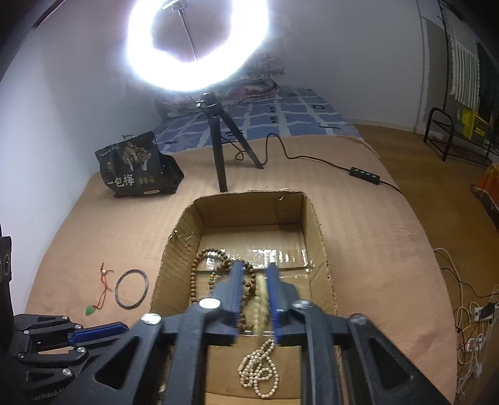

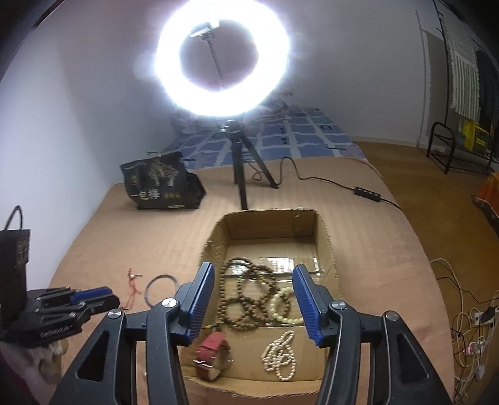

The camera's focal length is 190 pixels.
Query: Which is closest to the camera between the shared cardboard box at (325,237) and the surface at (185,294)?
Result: the surface at (185,294)
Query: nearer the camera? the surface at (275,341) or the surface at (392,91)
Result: the surface at (275,341)
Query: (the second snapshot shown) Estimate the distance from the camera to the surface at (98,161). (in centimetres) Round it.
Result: 57cm
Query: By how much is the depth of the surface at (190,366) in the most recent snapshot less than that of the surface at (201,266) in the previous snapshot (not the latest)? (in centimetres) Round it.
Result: 9cm
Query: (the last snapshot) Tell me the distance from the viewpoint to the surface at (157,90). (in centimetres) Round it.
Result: 88cm
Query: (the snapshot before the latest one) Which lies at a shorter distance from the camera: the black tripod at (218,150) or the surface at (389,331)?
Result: the surface at (389,331)
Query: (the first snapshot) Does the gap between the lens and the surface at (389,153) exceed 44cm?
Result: yep
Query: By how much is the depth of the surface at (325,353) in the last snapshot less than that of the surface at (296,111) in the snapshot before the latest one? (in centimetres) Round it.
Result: 58cm
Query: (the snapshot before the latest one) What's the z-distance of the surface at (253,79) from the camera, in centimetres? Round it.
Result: 85cm
